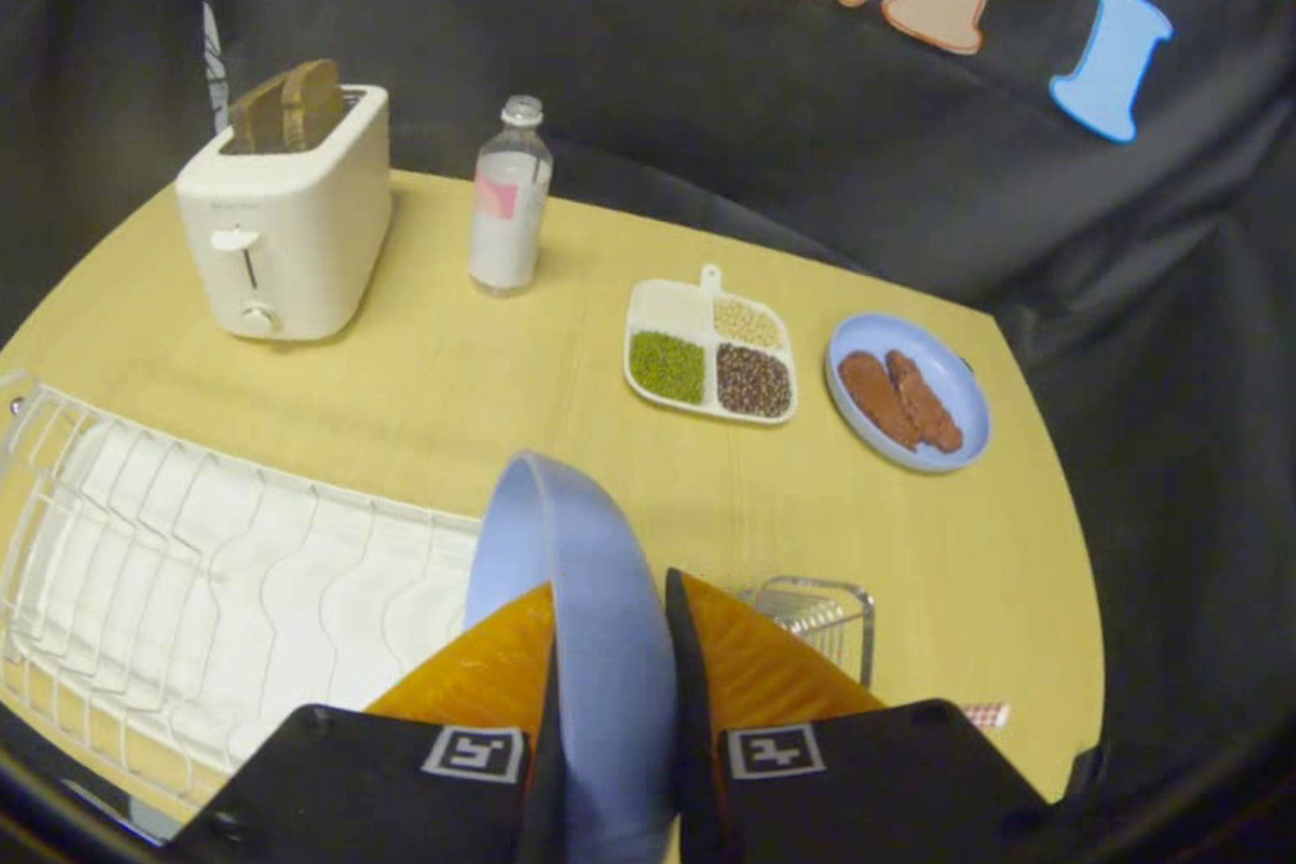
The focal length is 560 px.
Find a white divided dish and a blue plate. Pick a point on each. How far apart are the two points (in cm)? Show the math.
White divided dish: pixel (667, 307), depth ≈ 50.6 cm
Blue plate: pixel (872, 333), depth ≈ 54.6 cm
Gap across the image ≈ 22.0 cm
Depth gap = 54.6 - 50.6 = 4.0 cm
Straight-line distance = √(gap across the image² + depth gap²) = √(22.0² + 4.0²) = 22.4 cm
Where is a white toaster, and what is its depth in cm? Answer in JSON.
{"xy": [282, 210], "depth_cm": 30.2}
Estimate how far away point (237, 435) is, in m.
0.329
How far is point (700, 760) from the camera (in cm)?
6.3
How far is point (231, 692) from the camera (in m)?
0.198
